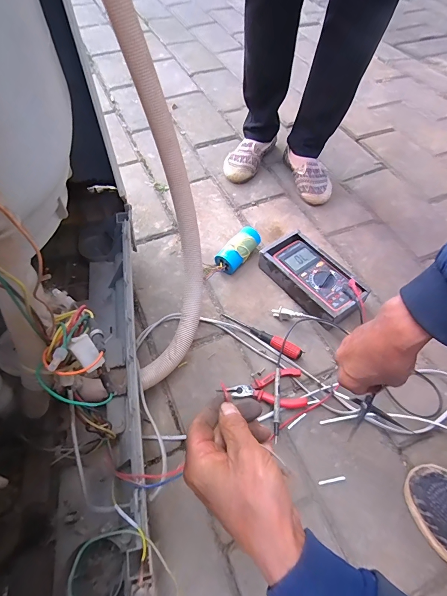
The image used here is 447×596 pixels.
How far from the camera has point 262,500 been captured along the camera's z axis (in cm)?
24.9

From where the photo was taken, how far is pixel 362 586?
239 millimetres

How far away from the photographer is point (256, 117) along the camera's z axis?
86.7cm

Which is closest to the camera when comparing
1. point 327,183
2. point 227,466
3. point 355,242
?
point 227,466

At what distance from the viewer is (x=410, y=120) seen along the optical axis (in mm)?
1093

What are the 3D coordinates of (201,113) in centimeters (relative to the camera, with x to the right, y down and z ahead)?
(-7.4, -61.2, 113.0)

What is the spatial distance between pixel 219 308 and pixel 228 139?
634 millimetres

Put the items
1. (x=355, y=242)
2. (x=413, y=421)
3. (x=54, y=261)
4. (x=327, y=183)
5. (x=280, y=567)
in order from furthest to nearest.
(x=327, y=183) → (x=355, y=242) → (x=54, y=261) → (x=413, y=421) → (x=280, y=567)

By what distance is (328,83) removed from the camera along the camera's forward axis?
761 millimetres

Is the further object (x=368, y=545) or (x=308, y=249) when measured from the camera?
(x=308, y=249)

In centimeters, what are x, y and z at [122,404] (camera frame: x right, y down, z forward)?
(-13.9, 14.6, 46.9)

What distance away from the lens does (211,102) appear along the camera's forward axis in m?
1.189

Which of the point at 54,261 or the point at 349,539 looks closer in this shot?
the point at 349,539

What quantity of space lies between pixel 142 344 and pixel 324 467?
36.8cm

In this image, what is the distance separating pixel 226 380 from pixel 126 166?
2.233 feet

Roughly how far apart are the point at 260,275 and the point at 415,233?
0.394m

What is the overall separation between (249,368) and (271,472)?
33.9cm

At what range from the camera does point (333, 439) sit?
0.535m

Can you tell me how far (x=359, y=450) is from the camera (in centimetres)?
52.8

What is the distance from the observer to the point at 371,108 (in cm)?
114.4

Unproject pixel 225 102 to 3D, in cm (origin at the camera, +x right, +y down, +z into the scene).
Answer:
(0.7, -67.4, 117.6)

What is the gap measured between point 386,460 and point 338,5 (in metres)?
0.816

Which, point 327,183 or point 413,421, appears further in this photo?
point 327,183
